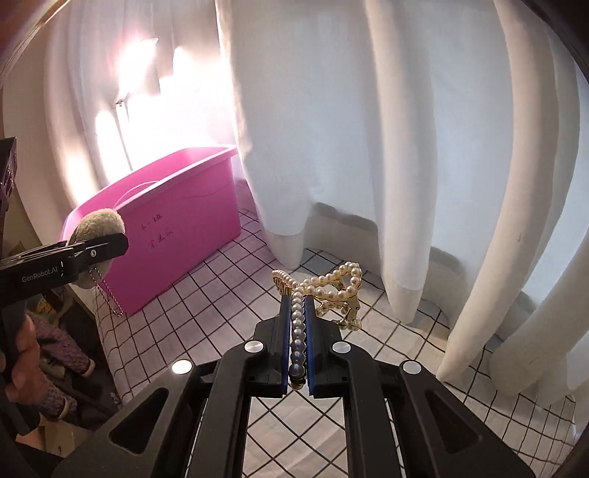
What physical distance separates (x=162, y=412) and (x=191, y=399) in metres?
0.014

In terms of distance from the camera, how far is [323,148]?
312 millimetres

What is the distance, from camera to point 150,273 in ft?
1.069

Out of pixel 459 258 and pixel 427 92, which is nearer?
pixel 427 92

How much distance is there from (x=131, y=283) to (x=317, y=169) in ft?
1.173

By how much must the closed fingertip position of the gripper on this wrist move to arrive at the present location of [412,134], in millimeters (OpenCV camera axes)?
(91, -130, 17)

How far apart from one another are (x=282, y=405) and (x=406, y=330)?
0.185m

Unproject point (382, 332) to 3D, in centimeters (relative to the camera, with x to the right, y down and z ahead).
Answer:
(11.4, 10.8, 27.0)

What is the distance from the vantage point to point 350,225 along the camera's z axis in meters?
0.350

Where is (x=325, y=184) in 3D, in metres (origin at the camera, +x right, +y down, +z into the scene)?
(0.047, -0.106, 0.347)

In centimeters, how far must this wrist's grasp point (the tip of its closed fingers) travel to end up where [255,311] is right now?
20.8

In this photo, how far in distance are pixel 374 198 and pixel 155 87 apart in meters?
0.694

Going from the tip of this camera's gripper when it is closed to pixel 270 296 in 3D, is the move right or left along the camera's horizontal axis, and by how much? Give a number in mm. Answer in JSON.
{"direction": "left", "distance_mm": 40}

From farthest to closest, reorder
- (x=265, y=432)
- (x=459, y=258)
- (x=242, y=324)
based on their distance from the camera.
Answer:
(x=242, y=324)
(x=459, y=258)
(x=265, y=432)

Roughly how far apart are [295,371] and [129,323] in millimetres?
382

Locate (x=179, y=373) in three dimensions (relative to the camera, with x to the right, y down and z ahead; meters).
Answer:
(-0.040, 0.042, 0.062)

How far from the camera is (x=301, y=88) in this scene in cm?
25.0

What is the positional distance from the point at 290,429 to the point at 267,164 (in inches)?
12.82

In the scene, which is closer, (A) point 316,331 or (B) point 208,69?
(A) point 316,331

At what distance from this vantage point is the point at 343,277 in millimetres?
141

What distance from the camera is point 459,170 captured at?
188 mm

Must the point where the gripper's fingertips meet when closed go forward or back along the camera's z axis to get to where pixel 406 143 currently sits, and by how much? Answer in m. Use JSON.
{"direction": "forward", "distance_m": 0.027}

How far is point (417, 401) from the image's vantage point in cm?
4.9

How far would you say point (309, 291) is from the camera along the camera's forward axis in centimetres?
13.1

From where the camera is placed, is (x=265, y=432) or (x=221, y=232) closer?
(x=265, y=432)

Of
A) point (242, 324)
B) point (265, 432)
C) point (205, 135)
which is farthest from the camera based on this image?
point (205, 135)

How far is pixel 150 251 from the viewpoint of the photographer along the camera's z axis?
1.014ft
